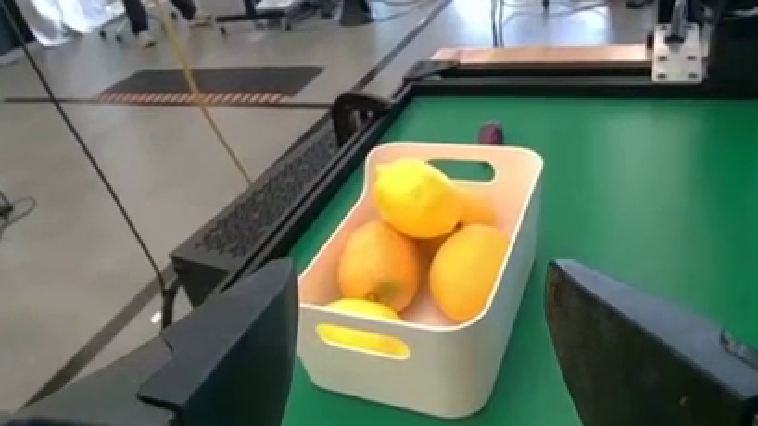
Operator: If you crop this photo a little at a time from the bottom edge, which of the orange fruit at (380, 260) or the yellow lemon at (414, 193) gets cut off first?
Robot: the orange fruit
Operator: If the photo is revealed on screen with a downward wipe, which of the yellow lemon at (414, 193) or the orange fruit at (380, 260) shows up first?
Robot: the yellow lemon
